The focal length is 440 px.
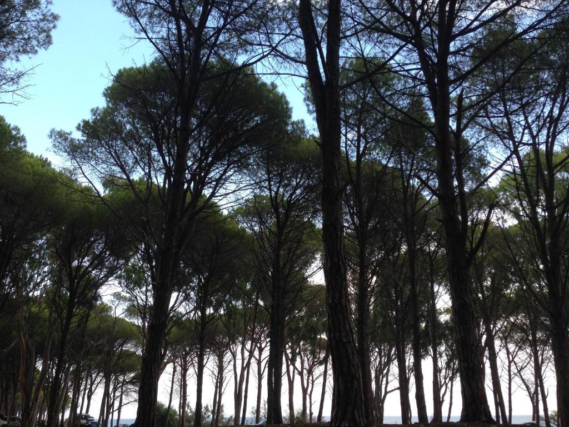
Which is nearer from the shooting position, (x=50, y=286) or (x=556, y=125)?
(x=556, y=125)

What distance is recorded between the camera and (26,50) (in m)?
7.14

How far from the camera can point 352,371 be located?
3.70 meters

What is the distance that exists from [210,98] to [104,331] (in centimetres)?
1452

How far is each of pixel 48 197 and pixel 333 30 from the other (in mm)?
9035

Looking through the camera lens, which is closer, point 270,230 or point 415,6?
point 415,6

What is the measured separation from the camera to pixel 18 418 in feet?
75.3

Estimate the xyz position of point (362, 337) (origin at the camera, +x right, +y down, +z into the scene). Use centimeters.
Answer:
(130, 207, 729)

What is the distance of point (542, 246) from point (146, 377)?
5859 millimetres

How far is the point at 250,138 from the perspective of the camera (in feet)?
28.7

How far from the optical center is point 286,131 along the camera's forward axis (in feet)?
31.5

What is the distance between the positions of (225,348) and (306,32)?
15.8 m

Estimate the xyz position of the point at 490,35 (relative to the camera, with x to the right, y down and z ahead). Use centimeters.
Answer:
(289, -250, 615)

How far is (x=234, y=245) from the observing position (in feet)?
41.7

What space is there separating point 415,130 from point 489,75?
169 cm

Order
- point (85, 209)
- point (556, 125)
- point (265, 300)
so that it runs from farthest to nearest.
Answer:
point (265, 300) → point (85, 209) → point (556, 125)

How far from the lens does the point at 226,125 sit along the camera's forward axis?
8.11 m

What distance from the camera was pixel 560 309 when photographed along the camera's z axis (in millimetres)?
6297

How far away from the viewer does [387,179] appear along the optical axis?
32.9 feet

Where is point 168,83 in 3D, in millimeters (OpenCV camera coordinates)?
(-2180, -2451, 8234)

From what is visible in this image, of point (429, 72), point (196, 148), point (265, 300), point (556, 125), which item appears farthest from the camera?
point (265, 300)

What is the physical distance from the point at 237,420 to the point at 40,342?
27.3 feet

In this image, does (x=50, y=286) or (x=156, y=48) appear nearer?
(x=156, y=48)
